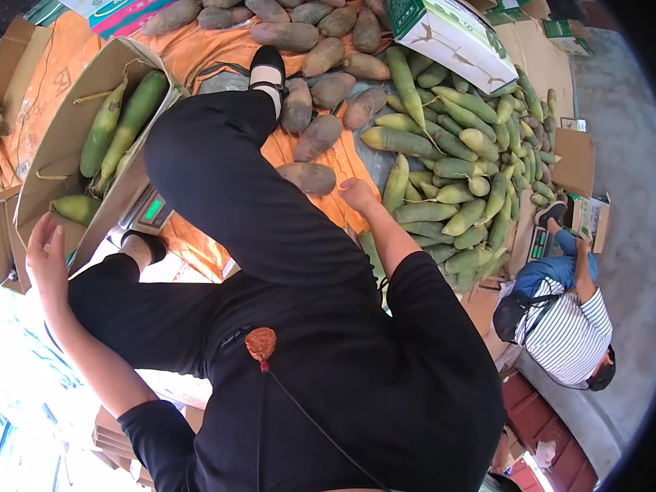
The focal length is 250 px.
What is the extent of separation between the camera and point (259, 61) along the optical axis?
1.575 feet

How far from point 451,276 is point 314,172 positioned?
63.9cm

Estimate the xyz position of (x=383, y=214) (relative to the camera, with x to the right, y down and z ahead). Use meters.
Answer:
(0.103, -0.059, 0.461)

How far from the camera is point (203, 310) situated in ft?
1.194

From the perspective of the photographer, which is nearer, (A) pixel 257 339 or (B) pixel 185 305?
(A) pixel 257 339

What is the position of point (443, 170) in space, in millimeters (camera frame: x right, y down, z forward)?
(325, -206, 621)

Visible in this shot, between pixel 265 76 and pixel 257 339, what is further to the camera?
pixel 265 76

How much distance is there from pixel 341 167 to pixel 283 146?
0.169 meters

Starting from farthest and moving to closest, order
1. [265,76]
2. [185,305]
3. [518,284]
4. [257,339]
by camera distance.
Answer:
[518,284] > [265,76] > [185,305] > [257,339]

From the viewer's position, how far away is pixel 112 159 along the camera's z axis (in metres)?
0.319

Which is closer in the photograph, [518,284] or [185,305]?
[185,305]

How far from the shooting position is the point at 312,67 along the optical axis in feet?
1.647

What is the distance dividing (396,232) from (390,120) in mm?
388

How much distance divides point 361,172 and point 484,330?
1.311 meters

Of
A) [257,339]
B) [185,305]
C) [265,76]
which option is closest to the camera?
[257,339]

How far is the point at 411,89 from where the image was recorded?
55.8cm

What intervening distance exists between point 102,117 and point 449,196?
83.2cm

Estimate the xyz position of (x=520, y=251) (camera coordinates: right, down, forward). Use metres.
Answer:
(1.159, 0.032, 1.169)

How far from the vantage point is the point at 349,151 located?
0.666 m

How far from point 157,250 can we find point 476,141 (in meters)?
0.913

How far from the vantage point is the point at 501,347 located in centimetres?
160.1

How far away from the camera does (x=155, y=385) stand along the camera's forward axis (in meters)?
0.742

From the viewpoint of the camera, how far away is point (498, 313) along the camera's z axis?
0.836m
